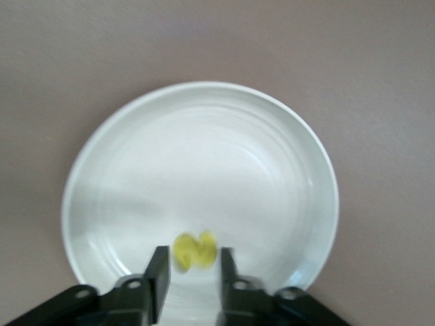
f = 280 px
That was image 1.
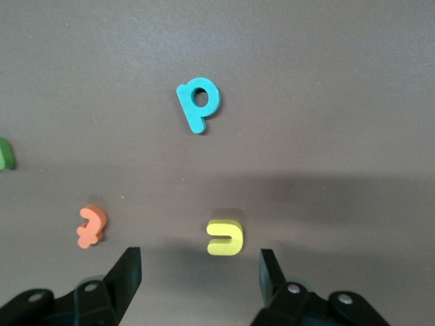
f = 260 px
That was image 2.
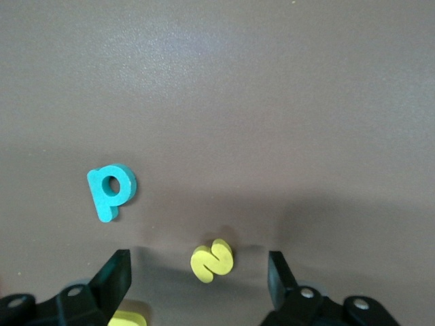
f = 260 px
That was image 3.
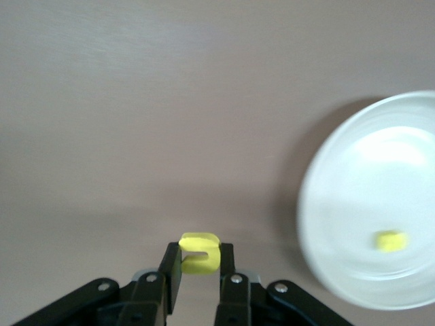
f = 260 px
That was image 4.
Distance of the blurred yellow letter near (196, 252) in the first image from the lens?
22 cm
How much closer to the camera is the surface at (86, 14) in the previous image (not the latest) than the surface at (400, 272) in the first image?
12 cm
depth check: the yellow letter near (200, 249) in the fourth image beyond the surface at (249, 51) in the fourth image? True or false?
False
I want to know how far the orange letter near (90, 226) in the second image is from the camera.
19 cm
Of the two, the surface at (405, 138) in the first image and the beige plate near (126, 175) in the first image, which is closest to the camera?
The beige plate near (126, 175) in the first image
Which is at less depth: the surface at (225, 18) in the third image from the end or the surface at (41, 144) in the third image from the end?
The surface at (225, 18) in the third image from the end
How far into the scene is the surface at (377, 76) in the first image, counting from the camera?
23 cm
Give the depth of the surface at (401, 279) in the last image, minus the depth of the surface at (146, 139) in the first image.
6 cm
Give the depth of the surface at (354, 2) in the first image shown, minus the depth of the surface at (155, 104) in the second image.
4 cm
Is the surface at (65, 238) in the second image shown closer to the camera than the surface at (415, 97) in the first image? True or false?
True
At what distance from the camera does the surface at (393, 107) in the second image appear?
16 cm
